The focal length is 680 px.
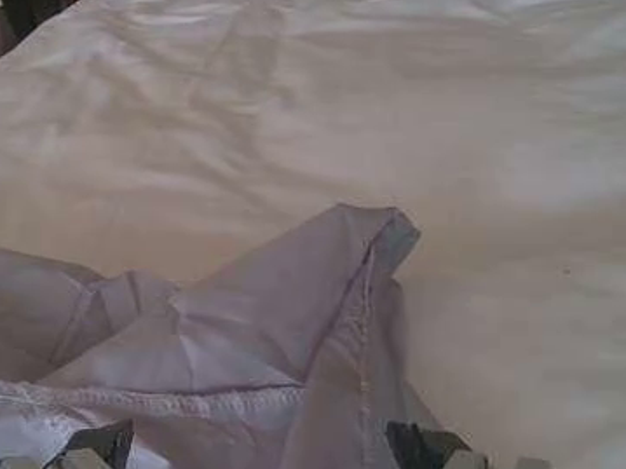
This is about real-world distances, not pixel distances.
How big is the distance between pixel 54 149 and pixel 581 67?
46.9 centimetres

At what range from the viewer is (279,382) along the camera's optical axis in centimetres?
26.9

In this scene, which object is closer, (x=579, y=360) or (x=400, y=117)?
(x=579, y=360)

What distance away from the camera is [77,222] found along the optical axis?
0.484 meters

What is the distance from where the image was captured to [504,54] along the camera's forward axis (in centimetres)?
70.6

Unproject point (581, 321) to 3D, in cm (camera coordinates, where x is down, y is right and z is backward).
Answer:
(4.1, 12.2, -32.6)

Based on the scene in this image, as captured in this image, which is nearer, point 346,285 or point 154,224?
point 346,285

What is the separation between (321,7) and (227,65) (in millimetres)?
295

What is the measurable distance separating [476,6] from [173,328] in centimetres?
80.1

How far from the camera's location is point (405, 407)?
0.275 metres

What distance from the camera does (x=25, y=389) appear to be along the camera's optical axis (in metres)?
0.246

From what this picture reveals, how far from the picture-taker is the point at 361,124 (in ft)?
1.910

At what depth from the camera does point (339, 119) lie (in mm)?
597

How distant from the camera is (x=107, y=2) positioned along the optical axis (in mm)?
1388

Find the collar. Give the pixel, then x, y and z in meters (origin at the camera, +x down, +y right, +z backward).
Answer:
(201, 333), at (0.041, -0.046, -0.277)

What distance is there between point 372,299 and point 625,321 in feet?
0.376

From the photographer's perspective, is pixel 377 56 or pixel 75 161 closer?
pixel 75 161

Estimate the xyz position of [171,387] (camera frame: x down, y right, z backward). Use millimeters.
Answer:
(61, -56, -262)
